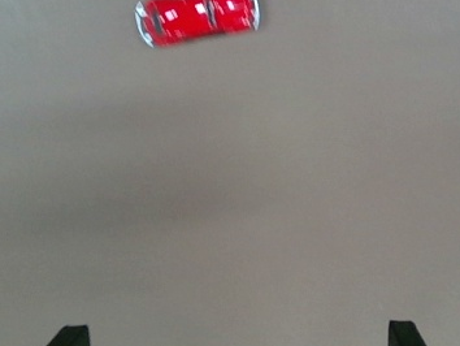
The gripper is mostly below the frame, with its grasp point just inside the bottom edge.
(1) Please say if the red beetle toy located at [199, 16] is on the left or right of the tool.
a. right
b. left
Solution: b
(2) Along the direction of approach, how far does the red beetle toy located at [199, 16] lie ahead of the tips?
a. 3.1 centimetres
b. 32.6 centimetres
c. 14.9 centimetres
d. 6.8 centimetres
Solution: b
